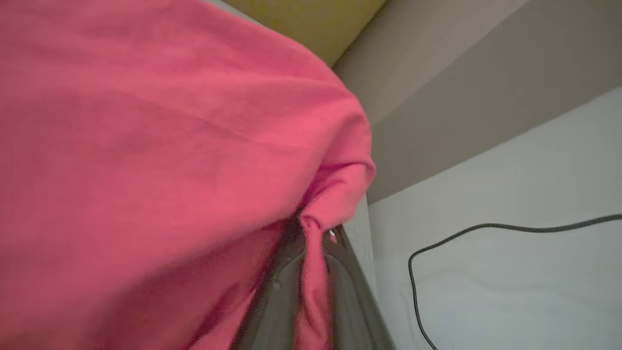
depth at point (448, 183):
480 mm
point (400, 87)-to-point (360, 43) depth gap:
72 mm
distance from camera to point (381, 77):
372 mm
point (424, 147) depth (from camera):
404 mm
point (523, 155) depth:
384 mm
